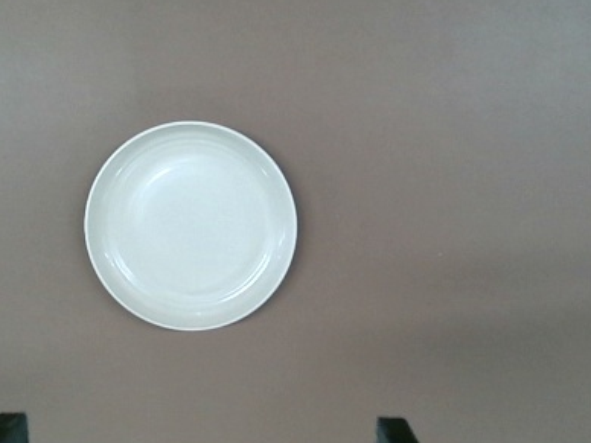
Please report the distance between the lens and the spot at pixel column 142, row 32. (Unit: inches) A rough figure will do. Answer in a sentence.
The camera is separated from the spot at pixel column 142, row 32 by 21 in.
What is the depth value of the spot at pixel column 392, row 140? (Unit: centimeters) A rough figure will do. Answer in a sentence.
The spot at pixel column 392, row 140 sits 58 cm from the camera.
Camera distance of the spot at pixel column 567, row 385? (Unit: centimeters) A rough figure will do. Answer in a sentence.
In this image, the depth of the spot at pixel column 567, row 385 is roughly 62 cm.
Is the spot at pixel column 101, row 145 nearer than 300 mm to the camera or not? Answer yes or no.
No.
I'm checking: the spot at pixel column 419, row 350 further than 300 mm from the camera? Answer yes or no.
Yes.
